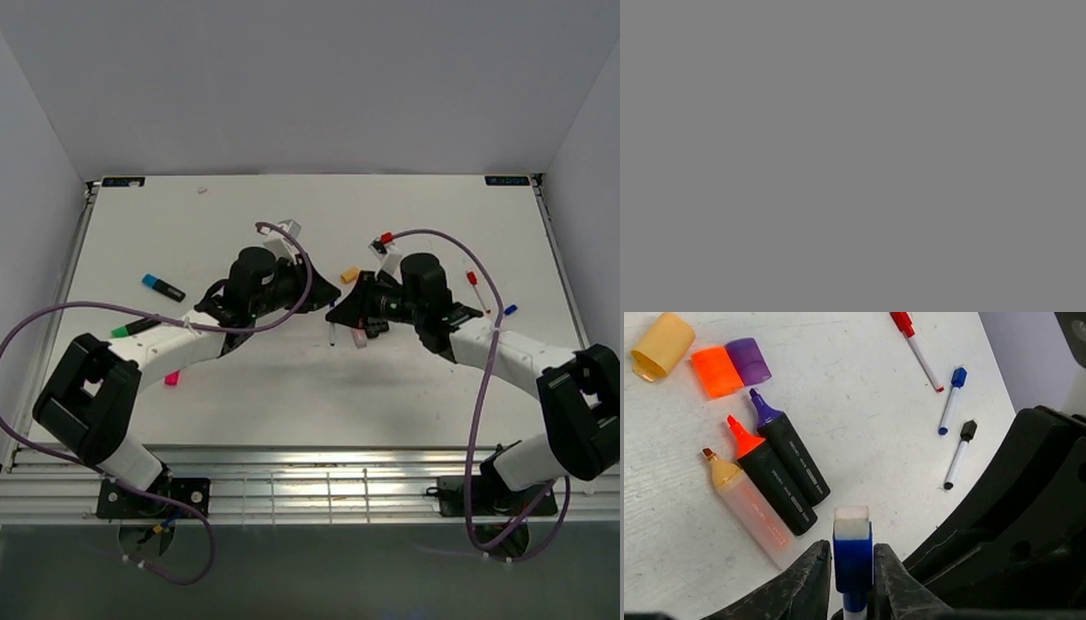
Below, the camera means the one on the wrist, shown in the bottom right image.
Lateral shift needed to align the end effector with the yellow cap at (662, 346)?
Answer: 12.2 centimeters left.
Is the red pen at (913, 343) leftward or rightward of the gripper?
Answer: Right.
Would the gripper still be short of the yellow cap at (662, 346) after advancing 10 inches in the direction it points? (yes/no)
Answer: No.
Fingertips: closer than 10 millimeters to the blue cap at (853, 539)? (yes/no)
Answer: No.
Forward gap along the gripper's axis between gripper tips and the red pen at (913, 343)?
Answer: Roughly 34.4 centimeters.
